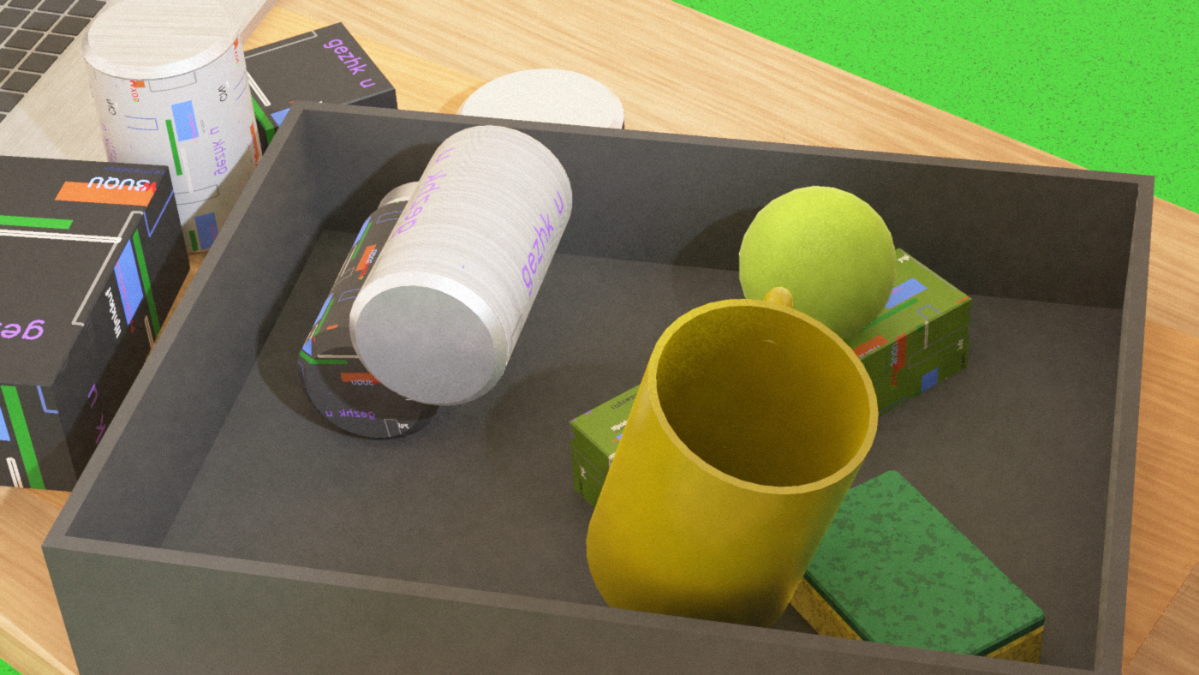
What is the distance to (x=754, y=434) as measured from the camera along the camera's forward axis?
2.872ft

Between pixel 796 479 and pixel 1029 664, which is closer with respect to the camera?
pixel 1029 664

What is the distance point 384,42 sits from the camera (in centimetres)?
125.2

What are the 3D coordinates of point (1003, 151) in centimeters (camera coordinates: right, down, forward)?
(20.4, -9.4, 114.5)

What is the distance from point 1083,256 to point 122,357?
437 millimetres

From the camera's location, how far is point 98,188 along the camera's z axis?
3.449 ft

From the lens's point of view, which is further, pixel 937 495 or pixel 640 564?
pixel 937 495

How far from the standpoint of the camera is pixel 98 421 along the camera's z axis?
1.000 m

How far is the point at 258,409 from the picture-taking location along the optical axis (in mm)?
1018

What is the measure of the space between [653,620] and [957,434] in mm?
226

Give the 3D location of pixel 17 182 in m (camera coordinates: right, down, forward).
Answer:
(-0.272, -0.072, 1.058)

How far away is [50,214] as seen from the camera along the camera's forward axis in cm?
103.7

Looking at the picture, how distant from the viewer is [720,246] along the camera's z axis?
1.068m

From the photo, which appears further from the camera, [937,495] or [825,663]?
[937,495]

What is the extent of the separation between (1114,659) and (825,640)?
0.329ft

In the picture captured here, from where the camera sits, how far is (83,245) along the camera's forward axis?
101.8cm
